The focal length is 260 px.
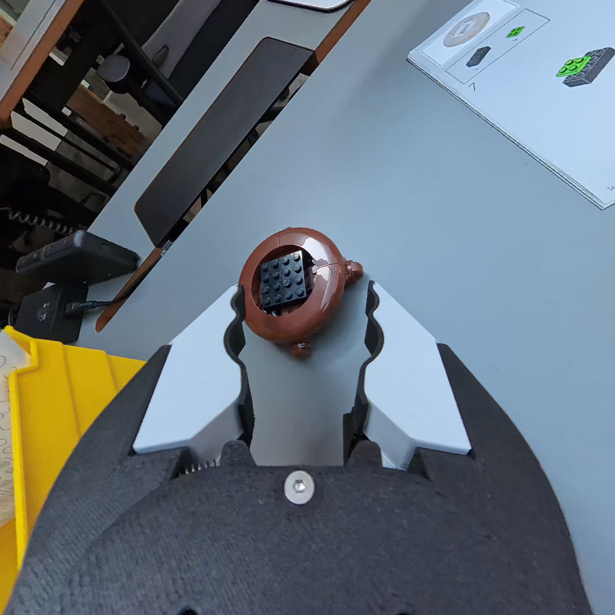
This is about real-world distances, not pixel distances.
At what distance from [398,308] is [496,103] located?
0.158 metres

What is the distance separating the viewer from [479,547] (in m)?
0.043

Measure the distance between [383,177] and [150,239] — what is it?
0.259 metres

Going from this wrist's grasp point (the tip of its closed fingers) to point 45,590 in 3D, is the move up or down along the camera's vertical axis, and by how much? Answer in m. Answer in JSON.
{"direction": "down", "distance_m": 0.060}

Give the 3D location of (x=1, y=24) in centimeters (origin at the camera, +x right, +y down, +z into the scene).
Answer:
(-163.0, -151.1, 137.6)

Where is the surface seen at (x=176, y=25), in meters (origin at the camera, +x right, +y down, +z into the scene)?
(-0.397, -0.855, 0.782)

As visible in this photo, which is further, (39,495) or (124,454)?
(39,495)

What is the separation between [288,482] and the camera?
0.052 m

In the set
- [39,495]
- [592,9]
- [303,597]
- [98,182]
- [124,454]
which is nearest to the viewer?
[303,597]

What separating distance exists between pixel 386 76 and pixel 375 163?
0.081m

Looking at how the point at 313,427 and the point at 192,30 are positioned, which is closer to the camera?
the point at 313,427

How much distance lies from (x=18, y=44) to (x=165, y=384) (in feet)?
5.850

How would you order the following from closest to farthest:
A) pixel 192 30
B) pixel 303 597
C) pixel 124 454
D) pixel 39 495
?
pixel 303 597 < pixel 124 454 < pixel 39 495 < pixel 192 30

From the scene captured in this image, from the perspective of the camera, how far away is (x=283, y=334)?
6.16 inches

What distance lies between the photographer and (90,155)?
1.967m

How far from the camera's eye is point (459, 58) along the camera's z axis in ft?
0.590

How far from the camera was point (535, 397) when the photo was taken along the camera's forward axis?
120mm

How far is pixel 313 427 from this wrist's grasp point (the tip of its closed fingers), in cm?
9.0

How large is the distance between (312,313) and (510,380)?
0.341ft

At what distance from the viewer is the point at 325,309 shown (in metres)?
0.149

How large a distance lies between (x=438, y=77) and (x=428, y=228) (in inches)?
4.65

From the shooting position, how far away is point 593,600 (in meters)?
0.098

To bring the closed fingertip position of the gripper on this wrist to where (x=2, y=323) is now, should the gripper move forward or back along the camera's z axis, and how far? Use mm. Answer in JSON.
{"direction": "forward", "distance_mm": 1379}

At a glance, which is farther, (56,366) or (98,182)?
(98,182)

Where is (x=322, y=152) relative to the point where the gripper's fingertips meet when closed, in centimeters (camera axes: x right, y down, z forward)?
(1.3, -11.4, 6.1)

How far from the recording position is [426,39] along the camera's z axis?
196 mm

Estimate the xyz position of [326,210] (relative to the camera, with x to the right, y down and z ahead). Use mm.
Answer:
(14, -74, 198)
